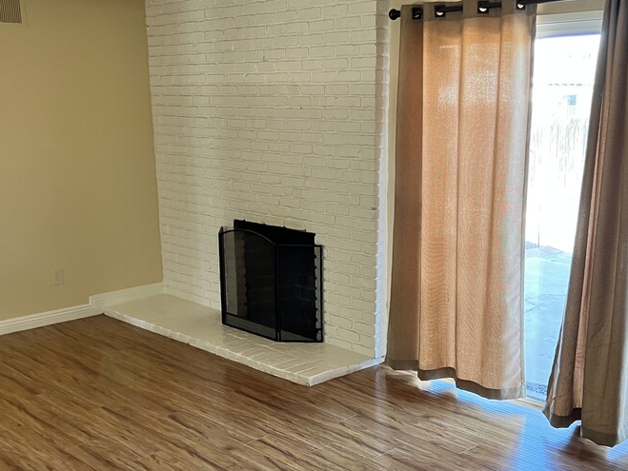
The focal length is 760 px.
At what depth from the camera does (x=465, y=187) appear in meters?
4.00

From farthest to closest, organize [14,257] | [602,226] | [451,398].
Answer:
[14,257]
[451,398]
[602,226]

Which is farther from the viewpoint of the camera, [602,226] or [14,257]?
[14,257]

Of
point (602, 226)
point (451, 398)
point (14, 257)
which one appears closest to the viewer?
point (602, 226)

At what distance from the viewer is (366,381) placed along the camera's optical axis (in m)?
4.45

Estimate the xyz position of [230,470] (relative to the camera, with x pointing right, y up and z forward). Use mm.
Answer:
(-381, -1070, 3386)

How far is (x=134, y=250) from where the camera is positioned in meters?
6.09

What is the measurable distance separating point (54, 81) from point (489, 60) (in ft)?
10.5

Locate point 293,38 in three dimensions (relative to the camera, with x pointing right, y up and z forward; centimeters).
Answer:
(-12, 122, 486)

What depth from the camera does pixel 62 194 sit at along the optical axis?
5.63m

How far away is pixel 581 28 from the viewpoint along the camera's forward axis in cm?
362

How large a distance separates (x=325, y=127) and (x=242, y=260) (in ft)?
3.93

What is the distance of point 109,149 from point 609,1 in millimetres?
3827

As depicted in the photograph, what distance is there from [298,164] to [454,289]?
1.41m

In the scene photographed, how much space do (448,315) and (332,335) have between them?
1.00 meters

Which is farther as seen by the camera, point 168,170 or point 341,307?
point 168,170

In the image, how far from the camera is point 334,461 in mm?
3443

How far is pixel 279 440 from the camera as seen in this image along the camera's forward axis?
12.1 ft

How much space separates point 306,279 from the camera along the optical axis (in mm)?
4967

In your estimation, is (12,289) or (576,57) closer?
(576,57)

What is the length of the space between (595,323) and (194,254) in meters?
3.37

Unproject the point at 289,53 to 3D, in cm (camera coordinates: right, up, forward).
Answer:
(-15, 114, 491)

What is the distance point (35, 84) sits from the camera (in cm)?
544
